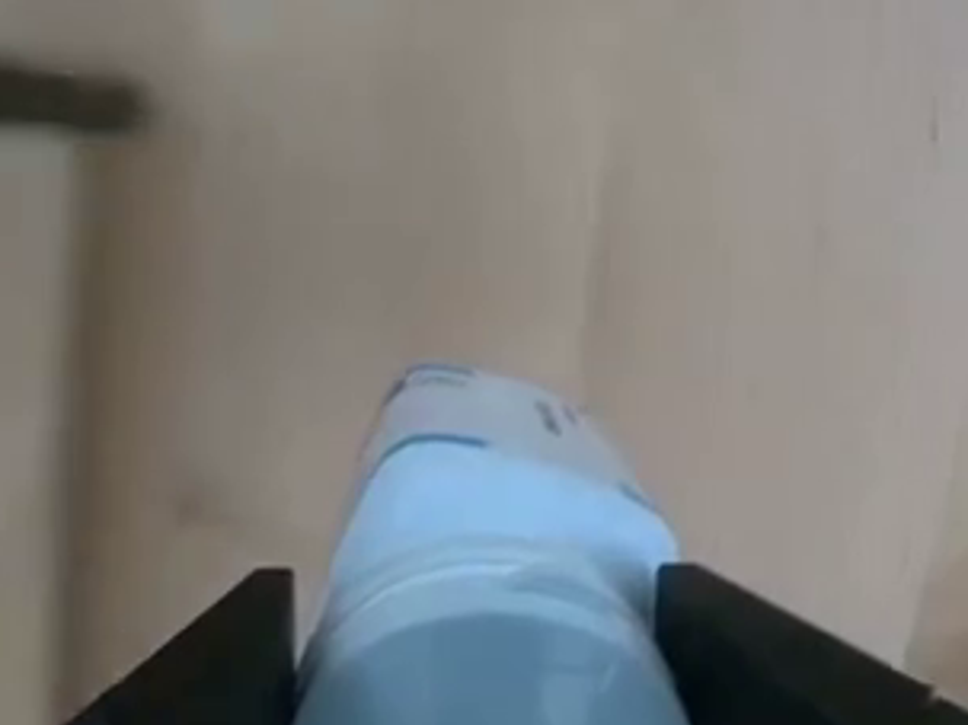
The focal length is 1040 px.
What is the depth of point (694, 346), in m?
0.244
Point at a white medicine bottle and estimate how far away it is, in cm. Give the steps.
Position in the image: (484, 669)
Edges: (301, 672), (669, 672)
Size in pixels = 669 − 301 = 368 px
Actual size ≈ 3.2 cm
Distance from the camera = focal length × actual size ÷ size in pixels = 1040 × 3.2 ÷ 368 = 9.0 cm
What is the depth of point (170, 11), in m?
0.230
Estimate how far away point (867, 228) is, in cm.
23.4
